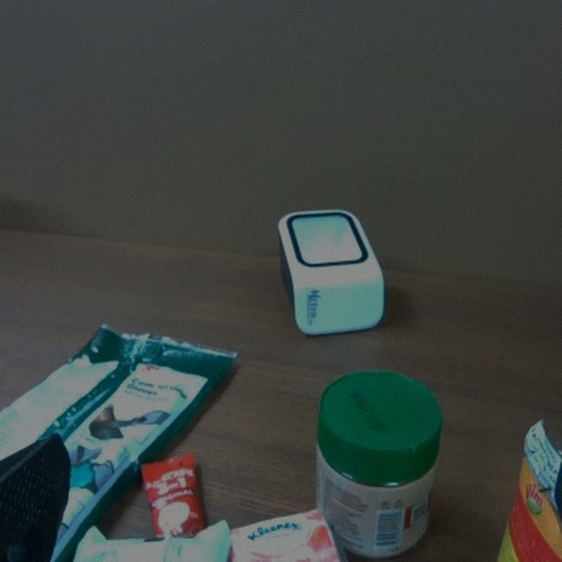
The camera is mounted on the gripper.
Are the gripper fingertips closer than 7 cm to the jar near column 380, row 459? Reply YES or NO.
NO
